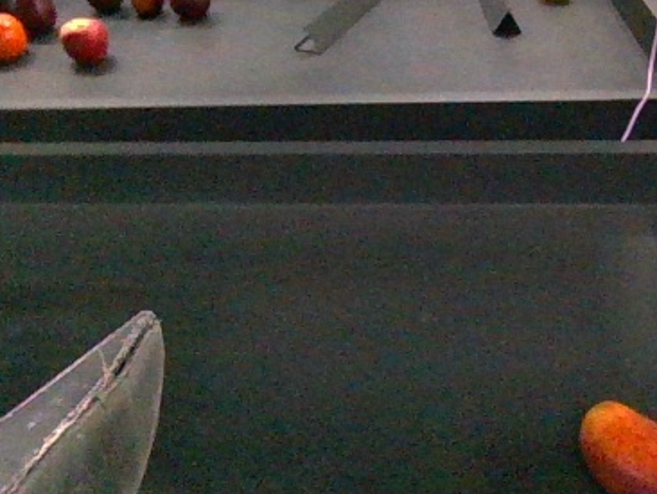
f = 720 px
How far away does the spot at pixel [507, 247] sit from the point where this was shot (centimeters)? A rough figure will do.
Its depth is about 76 cm.
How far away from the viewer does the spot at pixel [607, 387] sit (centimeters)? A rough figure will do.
60 cm from the camera.
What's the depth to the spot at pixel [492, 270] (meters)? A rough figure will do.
About 0.73 m from the camera.
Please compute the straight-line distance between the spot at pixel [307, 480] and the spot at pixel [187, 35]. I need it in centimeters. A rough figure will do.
Looks like 93 cm.
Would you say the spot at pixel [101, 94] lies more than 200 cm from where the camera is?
No
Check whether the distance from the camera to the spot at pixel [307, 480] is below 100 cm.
Yes
